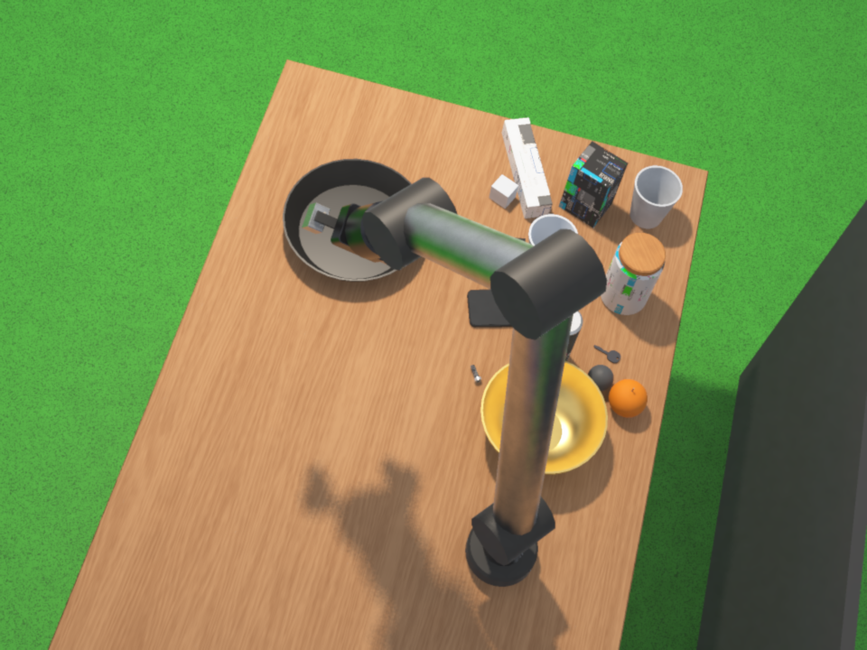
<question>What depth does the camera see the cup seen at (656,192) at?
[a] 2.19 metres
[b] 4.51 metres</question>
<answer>a</answer>
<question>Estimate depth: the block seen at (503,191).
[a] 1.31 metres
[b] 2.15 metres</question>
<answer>b</answer>
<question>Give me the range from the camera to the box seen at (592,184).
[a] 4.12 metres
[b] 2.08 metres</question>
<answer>b</answer>
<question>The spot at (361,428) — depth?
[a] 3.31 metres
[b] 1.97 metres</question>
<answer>b</answer>
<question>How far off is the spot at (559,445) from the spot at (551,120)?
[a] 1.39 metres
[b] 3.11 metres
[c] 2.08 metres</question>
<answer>a</answer>
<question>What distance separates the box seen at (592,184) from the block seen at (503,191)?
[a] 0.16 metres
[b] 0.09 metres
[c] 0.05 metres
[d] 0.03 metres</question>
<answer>a</answer>
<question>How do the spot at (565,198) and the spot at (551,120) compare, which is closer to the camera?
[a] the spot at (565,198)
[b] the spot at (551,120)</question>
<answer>a</answer>
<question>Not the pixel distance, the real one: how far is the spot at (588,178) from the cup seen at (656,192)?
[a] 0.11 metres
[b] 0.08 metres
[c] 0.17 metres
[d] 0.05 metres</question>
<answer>c</answer>
